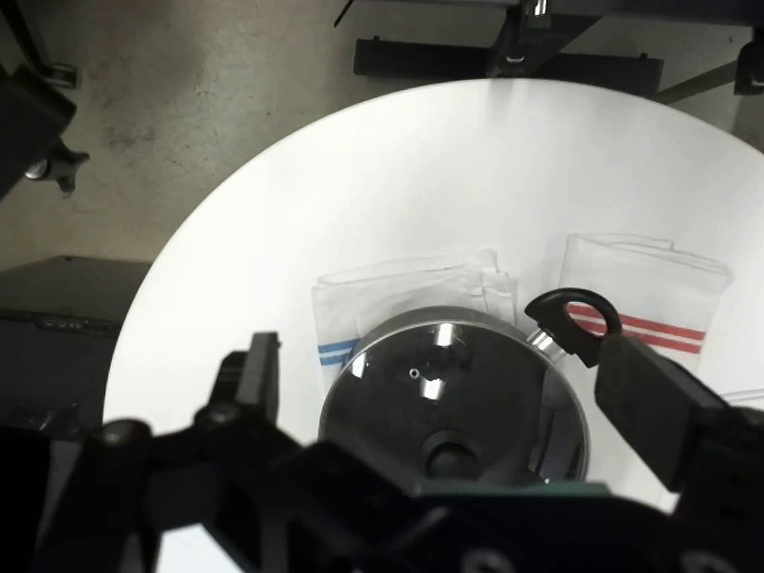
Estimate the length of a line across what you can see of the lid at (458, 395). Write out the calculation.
Actual span: about 23.1 cm
Opposite edges: (326, 397), (575, 395)
Span in pixels = sqrt((575 - 326)^2 + (397 - 395)^2) = 249 px
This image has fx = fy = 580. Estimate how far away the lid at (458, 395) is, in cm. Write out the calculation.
Distance from the camera = focal length * actual span / span in pixels = 580 * 23.1 / 249 = 53.8 cm
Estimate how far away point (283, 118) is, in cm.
153.6
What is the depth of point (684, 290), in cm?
59.5
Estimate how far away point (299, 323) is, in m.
0.68
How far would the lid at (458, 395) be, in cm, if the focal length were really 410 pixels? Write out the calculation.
Distance from the camera = focal length * actual span / span in pixels = 410 * 23.1 / 249 = 38.0 cm
